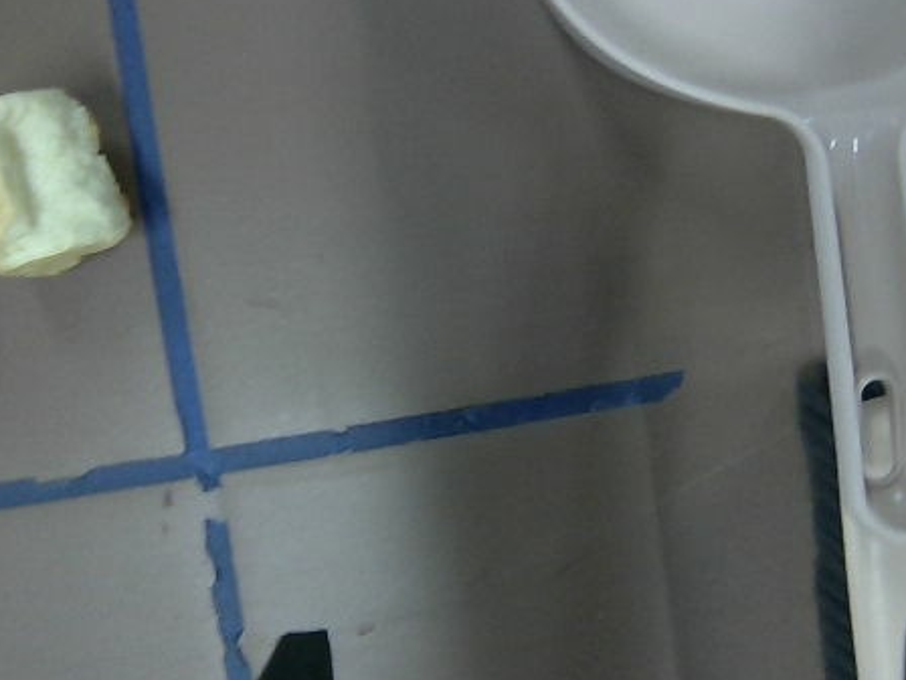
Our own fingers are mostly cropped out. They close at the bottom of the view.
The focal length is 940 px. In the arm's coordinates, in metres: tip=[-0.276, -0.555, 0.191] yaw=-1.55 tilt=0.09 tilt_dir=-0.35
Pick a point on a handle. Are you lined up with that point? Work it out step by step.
Handle: pixel (904, 563)
Spot straight below the gripper: (559, 453)
Error right in the picture ≈ 0.109 m
Error up in the picture ≈ -0.029 m
Picture right, in the arm's axes = (cos(yaw), sin(yaw)) = (cos(-1.55), sin(-1.55)) = (0.021, -1.000)
Picture up, in the arm's axes = (-sin(yaw), cos(yaw)) = (1.000, 0.021)
Move = error right × picture right + error up × picture up = 0.109 × (0.021, -1.000) + (-0.029) × (1.000, 0.021) = (-0.027, -0.110) m
Target = tip + move = (-0.276, -0.555) + (-0.027, -0.110) = (-0.303, -0.665) m
Distance to move = √((-0.027)² + (-0.110)²) = 0.113 m
Lined up (within 0.02 m)? 0.113 ≥ 0.02, so no
